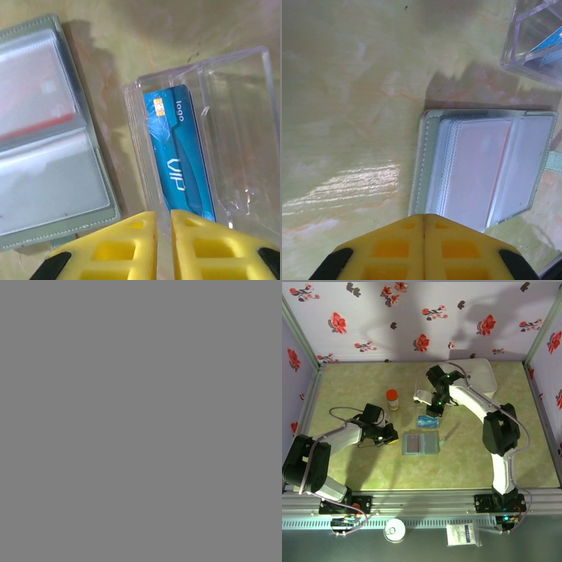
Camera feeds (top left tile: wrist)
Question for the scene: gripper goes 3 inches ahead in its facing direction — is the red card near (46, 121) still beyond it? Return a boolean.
true
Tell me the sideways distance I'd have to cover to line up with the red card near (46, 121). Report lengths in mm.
left 83 millimetres
